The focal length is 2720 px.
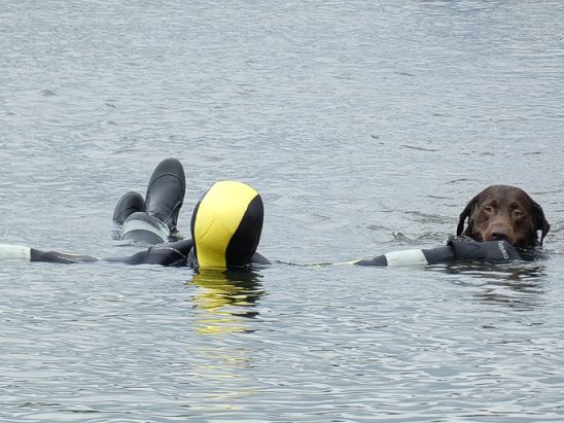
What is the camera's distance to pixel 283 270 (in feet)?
57.2

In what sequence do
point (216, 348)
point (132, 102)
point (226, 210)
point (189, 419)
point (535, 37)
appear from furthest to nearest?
point (535, 37)
point (132, 102)
point (226, 210)
point (216, 348)
point (189, 419)

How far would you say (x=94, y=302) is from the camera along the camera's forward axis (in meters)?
15.2

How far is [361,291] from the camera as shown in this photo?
16110mm

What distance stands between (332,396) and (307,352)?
157cm

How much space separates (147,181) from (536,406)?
13458mm

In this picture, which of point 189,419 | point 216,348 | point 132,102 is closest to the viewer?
point 189,419

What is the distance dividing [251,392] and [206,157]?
15011 mm

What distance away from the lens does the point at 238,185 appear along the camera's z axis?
1678cm

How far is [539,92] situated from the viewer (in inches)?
1306

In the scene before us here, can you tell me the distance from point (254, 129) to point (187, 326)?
15498mm

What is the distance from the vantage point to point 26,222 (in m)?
20.9

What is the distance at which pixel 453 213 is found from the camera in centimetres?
2300

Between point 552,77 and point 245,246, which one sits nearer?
point 245,246

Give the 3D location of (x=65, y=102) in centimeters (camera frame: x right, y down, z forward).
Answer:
(-252, -127, 3166)

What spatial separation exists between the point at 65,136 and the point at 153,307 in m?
13.4

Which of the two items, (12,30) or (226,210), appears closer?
(226,210)

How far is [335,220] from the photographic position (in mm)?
21953

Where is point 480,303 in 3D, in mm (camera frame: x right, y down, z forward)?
(1129, 522, 15516)

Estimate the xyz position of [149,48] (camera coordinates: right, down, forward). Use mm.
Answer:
(-1874, -2304, 38559)

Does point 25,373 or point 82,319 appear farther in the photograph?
point 82,319

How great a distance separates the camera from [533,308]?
50.1ft

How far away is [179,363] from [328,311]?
2644 millimetres
